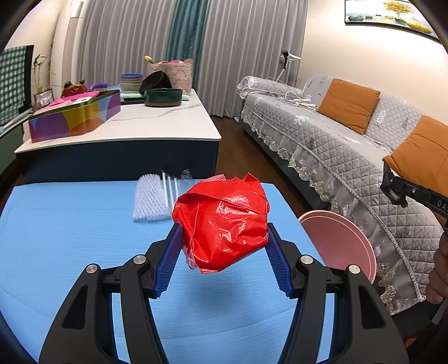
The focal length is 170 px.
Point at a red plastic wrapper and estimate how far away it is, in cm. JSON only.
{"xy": [223, 215], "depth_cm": 10.8}
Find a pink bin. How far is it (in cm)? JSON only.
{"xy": [339, 242], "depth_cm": 38.7}
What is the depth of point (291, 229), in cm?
28.9
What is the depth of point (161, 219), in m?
0.27
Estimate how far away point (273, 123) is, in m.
1.05
